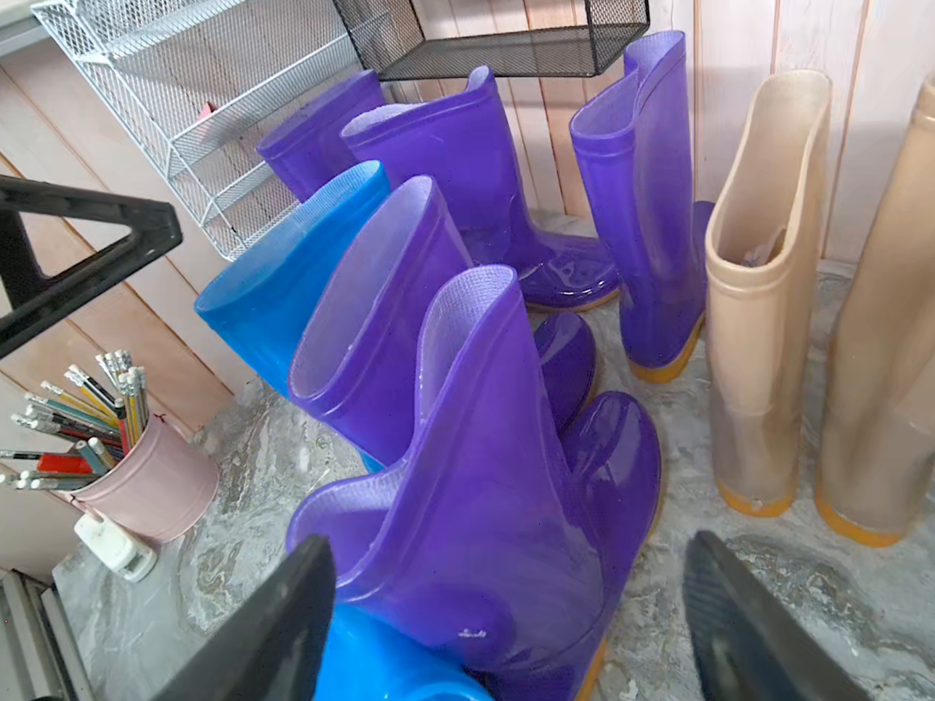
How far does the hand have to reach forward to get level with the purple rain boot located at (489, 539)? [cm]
8.3 cm
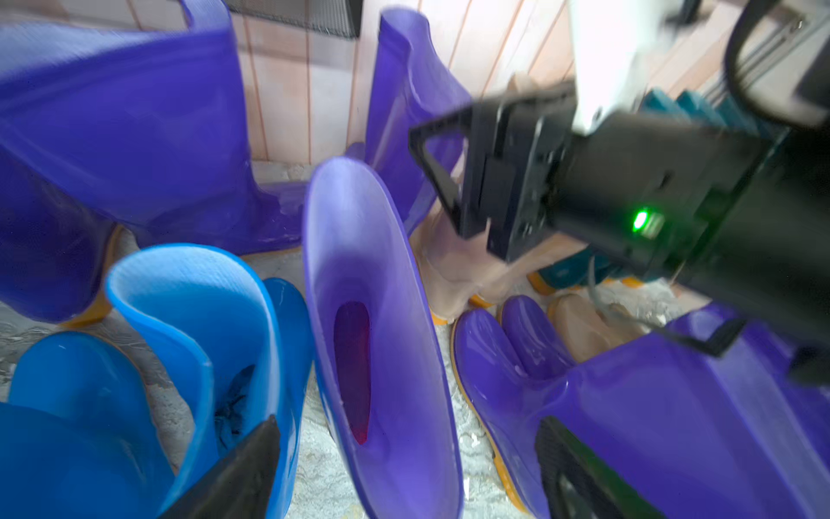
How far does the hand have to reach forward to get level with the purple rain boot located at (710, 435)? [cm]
4.5 cm
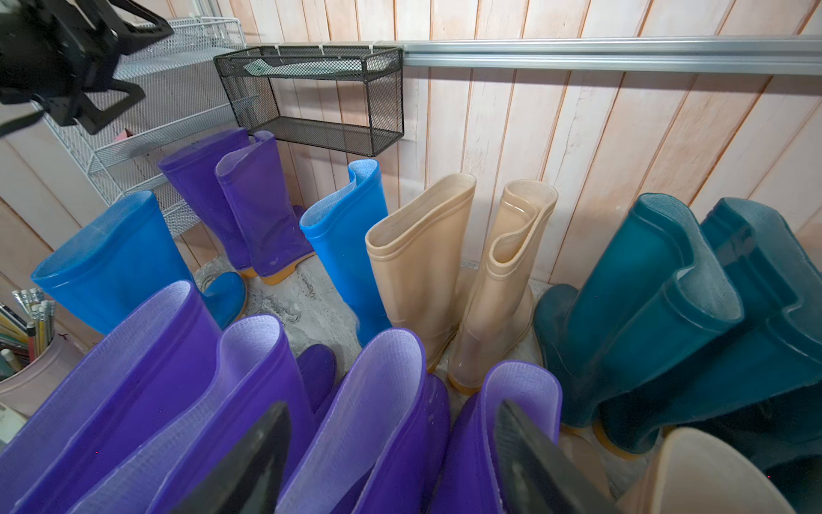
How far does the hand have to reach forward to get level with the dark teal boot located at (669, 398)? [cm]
12.8 cm
